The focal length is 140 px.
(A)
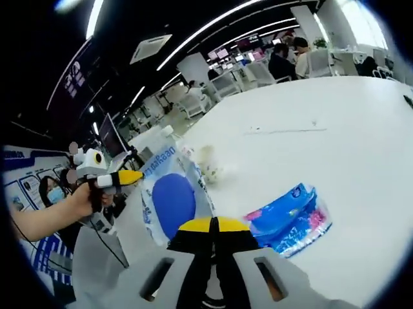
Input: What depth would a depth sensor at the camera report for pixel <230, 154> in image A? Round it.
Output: 17 inches, roughly.
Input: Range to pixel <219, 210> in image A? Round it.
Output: 11 inches, roughly.
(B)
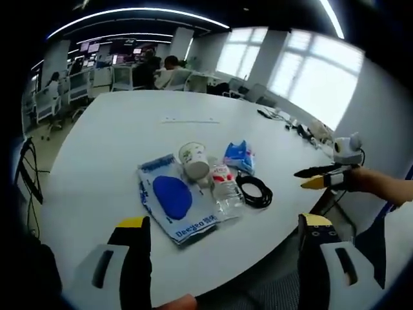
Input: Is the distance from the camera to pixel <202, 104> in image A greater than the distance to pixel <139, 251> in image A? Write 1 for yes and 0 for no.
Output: 1
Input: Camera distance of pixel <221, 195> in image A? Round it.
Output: Roughly 12 inches from the viewpoint.
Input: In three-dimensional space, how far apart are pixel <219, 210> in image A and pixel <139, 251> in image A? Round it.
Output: 11 inches or so.
